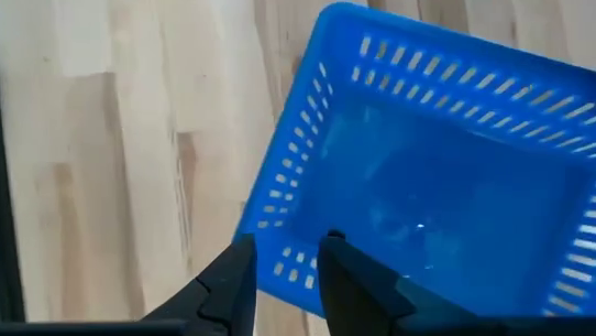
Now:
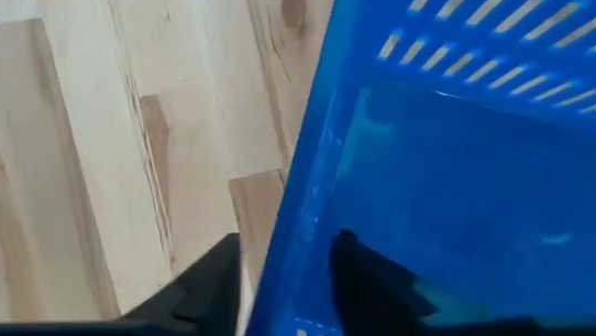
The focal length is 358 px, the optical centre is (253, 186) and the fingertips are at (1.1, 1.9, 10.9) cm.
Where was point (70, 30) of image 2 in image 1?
[133, 81]
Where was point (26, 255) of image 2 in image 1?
[79, 247]
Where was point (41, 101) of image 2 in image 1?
[105, 131]
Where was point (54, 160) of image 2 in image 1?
[109, 174]
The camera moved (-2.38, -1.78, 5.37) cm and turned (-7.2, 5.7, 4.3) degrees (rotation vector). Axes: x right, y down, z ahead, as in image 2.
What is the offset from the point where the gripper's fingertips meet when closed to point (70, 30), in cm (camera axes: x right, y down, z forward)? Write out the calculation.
Match in image 1: (133, 81)
Lens distortion: small
Corrected for the turn = (133, 81) rotated by (7.2, -5.7, -4.3) degrees = (75, 36)
Shift in y = 36 - 30 = 6 px, too small to triangulate
Depth ~ 21.2 cm
Right of the camera ~ -11.0 cm
Down from the camera ~ -9.4 cm
From the fingertips = (right, down, depth) - fingertips = (-11.0, -9.4, 21.2) - (1.1, 1.9, 10.9) = (-12.1, -11.3, 10.3) cm
Between the fingers? no
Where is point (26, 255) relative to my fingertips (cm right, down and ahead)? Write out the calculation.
Match in image 1: (79, 247)
Lens distortion: small
Corrected for the turn = (79, 247) rotated by (7.2, -5.7, -4.3) degrees = (40, 218)
Shift in y = 218 - 255 = -37 px
Pixels from centre = 218 - 186 = 32 px
Depth = (focal length * move down - pixels from centre * move ahead) / shift = (358 * (-1.78) - 32 * 5.37) / (-37) = (-637.24 - 171.84) / (-37) = -809.08 / (-37) = 21.9 cm
Right of the camera ~ -14.1 cm
Down from the camera ~ 4.2 cm
From the fingertips = (right, down, depth) - fingertips = (-14.1, 4.2, 21.9) - (1.1, 1.9, 10.9) = (-15.2, 2.3, 11.0) cm
Between the fingers? no
